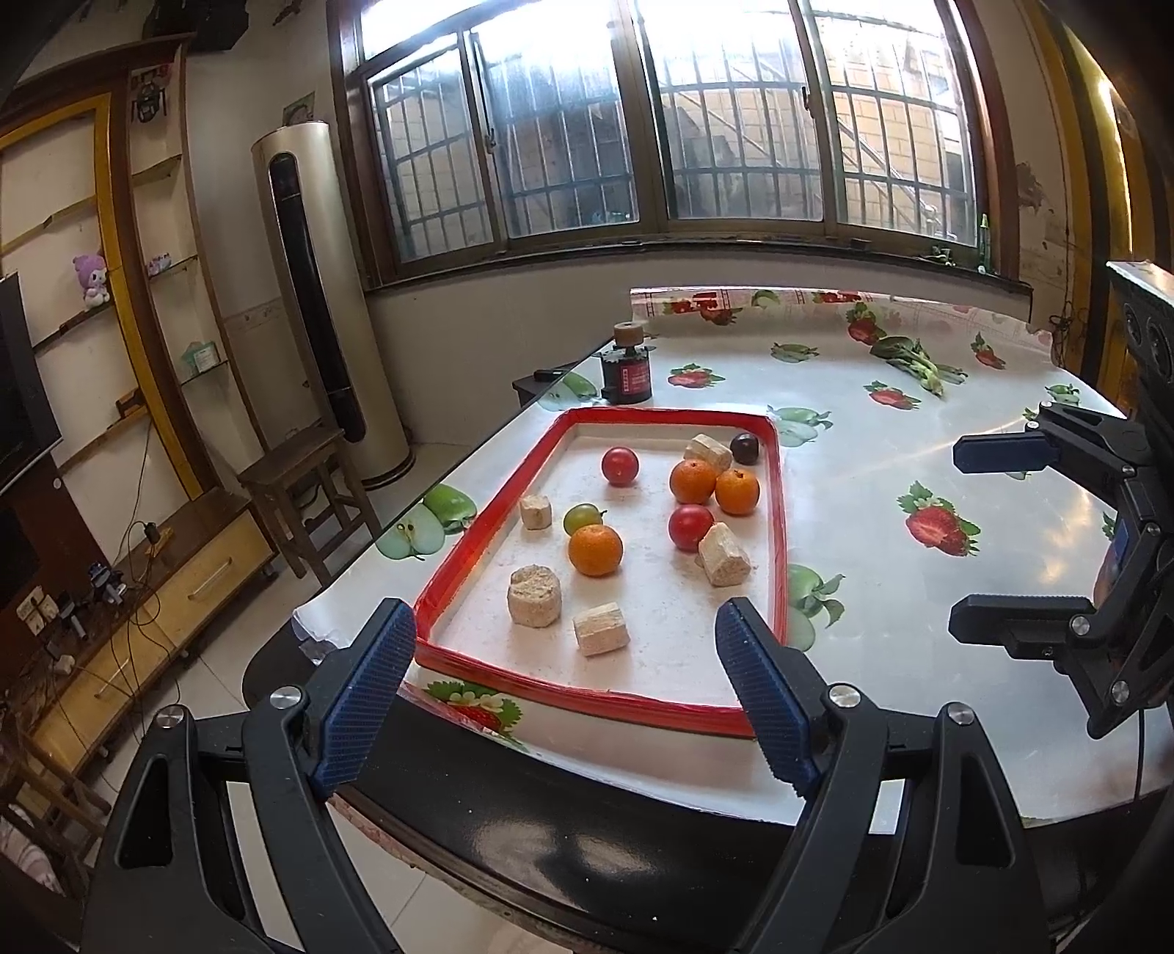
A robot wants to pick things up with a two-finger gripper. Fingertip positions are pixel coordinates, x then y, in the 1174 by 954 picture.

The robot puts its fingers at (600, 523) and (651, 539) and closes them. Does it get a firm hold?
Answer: No

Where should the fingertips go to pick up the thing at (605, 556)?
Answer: [[548, 574], [640, 542]]

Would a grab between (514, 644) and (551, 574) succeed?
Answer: Yes

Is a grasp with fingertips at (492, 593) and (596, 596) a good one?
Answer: Yes

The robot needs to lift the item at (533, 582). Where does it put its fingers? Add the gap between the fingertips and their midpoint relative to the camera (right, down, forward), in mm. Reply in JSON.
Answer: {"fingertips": [[494, 619], [579, 597]], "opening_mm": 54, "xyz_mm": [-17, 78, 270]}

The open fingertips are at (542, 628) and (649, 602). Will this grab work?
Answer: No

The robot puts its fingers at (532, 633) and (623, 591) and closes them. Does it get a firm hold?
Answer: No

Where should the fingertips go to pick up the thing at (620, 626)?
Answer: [[552, 664], [645, 615]]

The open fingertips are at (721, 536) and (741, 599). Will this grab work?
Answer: Yes

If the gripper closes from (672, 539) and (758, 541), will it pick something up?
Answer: No

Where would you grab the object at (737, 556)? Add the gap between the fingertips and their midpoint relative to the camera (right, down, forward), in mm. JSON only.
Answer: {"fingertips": [[676, 580], [760, 553]], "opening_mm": 63, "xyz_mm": [100, 55, 275]}

